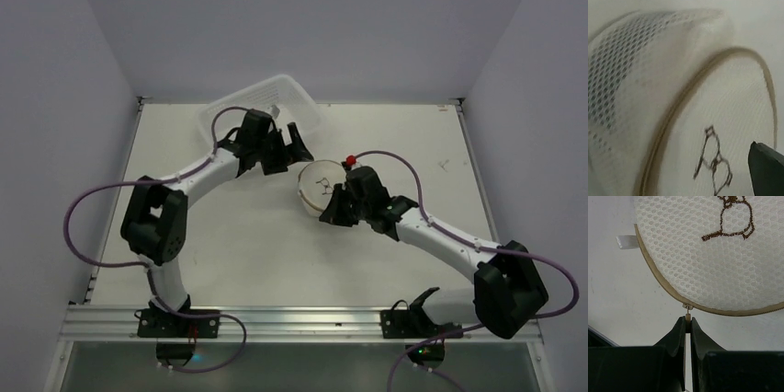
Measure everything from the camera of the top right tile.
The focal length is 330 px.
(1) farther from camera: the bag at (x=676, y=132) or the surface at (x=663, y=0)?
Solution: surface at (x=663, y=0)
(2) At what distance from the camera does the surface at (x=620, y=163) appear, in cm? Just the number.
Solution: 18.3
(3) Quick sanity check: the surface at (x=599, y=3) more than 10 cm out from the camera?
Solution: Yes.
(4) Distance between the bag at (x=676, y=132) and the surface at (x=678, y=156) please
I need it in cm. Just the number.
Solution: 1.9
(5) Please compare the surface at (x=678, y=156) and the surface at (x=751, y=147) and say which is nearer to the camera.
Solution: surface at (x=751, y=147)
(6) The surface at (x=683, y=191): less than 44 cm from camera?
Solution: Yes.
